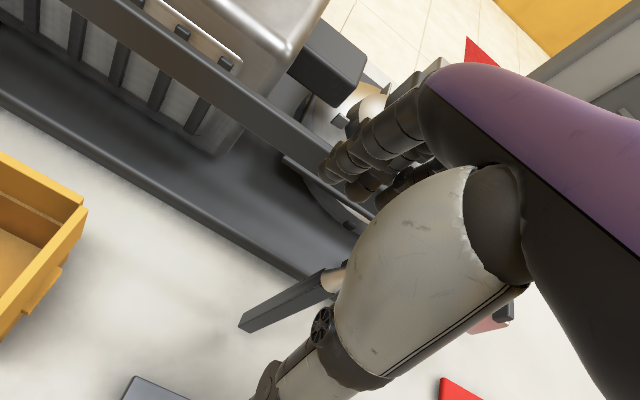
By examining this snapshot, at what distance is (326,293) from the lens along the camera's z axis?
1.212 feet

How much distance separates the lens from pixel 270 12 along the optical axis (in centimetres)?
42.9

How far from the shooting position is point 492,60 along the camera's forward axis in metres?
3.803

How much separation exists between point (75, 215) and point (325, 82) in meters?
0.375

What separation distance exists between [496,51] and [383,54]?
6.034 ft

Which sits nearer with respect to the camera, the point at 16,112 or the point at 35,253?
the point at 35,253

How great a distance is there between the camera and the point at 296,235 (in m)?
0.610

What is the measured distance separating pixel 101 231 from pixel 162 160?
117 mm

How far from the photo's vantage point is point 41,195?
358 mm

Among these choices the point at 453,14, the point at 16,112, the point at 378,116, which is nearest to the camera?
the point at 378,116

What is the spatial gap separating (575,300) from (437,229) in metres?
0.042

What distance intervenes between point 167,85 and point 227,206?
176 millimetres

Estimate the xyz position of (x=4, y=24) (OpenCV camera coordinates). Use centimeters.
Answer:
(-39.3, -21.8, 50.7)

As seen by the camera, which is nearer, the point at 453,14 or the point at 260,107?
the point at 260,107

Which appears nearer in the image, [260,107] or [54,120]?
[260,107]

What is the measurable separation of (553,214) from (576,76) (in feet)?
5.332

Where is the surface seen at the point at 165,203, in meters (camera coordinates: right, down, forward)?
(-0.207, 0.005, 0.546)

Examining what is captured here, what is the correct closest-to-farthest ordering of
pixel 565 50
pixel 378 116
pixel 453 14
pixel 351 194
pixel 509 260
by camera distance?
1. pixel 509 260
2. pixel 378 116
3. pixel 351 194
4. pixel 565 50
5. pixel 453 14

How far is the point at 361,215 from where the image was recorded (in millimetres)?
632

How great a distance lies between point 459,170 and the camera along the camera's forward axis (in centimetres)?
13.4

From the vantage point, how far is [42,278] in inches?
13.55

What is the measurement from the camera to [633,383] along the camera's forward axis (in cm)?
8.2

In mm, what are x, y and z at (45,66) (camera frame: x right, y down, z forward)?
(-345, -168, 512)
